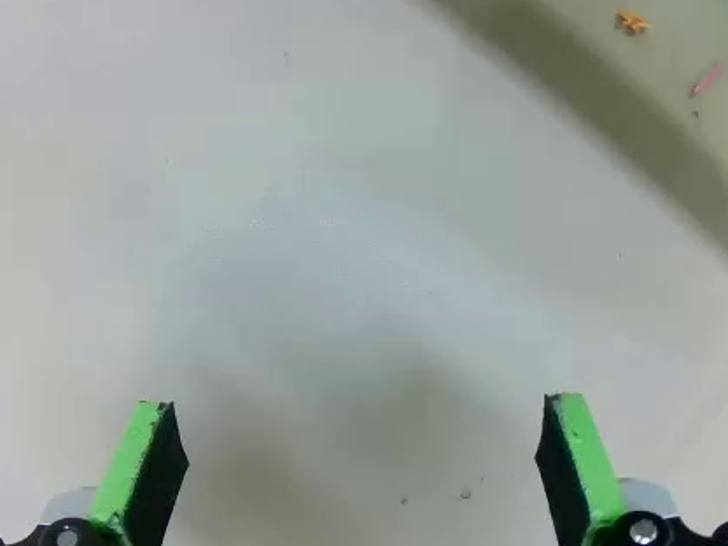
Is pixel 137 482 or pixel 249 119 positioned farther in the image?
pixel 249 119

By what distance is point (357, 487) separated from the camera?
0.819ft

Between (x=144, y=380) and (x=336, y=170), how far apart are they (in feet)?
0.38

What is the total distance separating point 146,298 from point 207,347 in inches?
1.22

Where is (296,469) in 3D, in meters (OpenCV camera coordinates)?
(-0.027, 0.079, 0.246)

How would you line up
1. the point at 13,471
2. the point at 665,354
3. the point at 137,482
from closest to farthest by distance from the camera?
the point at 137,482
the point at 13,471
the point at 665,354

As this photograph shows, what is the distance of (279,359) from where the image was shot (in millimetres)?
247

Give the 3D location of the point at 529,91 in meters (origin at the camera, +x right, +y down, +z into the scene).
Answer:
(0.074, -0.080, 0.268)

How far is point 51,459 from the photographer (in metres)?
0.23

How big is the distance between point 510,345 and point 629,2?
0.18 meters

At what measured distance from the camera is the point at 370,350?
0.25m

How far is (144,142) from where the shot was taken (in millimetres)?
242

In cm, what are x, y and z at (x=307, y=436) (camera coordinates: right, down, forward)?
(-2.2, 6.6, 24.8)

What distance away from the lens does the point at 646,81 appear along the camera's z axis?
0.28 metres

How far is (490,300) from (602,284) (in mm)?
55

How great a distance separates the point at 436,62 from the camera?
26.2cm

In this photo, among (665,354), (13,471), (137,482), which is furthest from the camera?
(665,354)

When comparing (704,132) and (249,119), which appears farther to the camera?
(704,132)

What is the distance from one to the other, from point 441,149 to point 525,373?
0.10 m

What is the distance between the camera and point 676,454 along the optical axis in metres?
0.27

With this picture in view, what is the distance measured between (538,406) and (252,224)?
0.467 feet

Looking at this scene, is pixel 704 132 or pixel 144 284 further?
pixel 704 132

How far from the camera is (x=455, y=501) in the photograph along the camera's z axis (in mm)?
256
